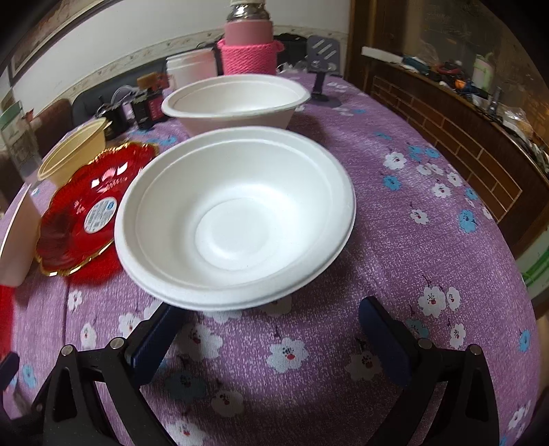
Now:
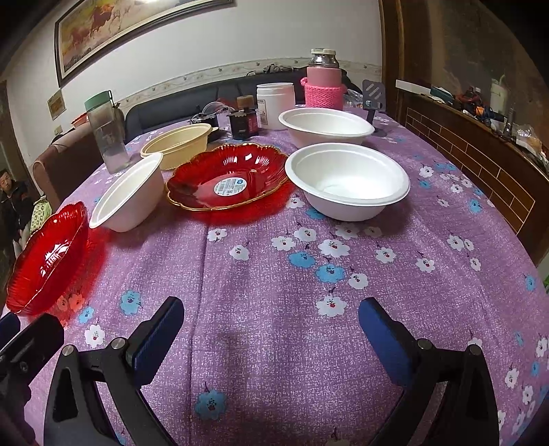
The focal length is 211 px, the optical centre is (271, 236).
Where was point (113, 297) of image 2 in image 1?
[22, 366]
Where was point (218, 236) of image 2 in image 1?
[75, 302]
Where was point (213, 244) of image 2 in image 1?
[71, 315]
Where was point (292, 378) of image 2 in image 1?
out of view
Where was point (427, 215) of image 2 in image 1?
[390, 250]
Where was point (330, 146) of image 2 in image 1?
[219, 136]
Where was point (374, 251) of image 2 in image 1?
[267, 349]
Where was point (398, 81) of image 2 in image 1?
[365, 48]
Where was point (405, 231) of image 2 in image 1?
[342, 296]
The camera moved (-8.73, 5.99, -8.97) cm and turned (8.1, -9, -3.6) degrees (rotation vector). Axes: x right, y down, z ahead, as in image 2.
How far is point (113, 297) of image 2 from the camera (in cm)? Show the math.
In image 1: (22, 366)
Lens distortion: too large to triangulate
Depth ≈ 15.9 cm
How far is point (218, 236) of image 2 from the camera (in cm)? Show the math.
In image 1: (75, 302)
Lens distortion: too large to triangulate
Depth ≈ 21.0 cm
